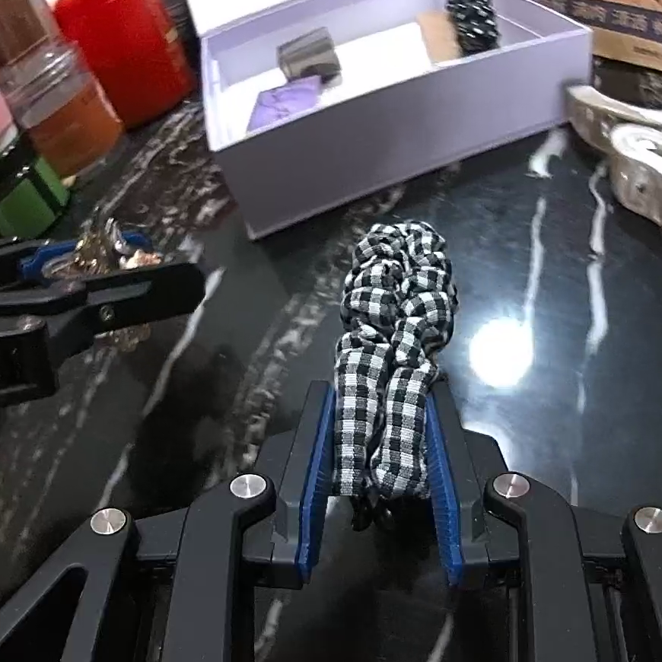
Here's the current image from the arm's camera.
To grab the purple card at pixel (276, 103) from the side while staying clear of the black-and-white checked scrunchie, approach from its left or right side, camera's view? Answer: left
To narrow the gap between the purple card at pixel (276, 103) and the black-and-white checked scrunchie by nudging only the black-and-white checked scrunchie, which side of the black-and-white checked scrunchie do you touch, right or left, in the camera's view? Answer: right
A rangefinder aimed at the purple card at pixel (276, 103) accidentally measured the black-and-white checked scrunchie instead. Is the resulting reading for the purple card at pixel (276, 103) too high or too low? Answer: too low
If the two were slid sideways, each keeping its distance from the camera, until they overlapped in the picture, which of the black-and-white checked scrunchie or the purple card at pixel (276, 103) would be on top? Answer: the black-and-white checked scrunchie
